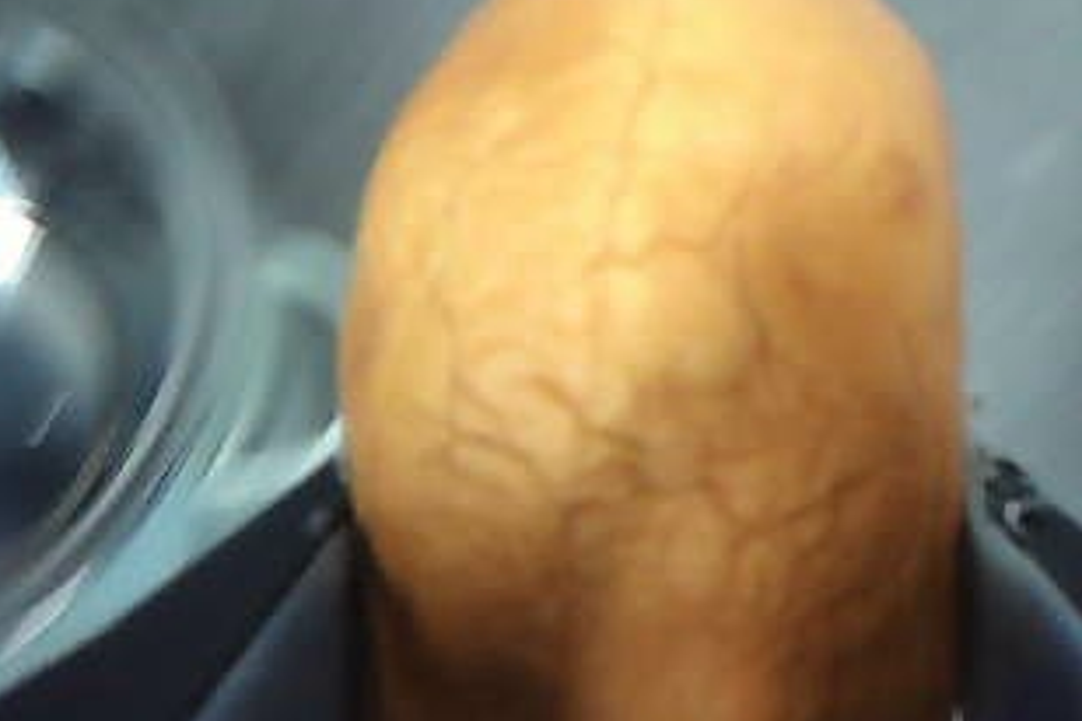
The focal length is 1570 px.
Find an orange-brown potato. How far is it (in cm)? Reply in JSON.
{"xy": [656, 327], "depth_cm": 10.4}
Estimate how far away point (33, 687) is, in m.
0.089
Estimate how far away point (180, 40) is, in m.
0.604
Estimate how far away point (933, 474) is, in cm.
11.7
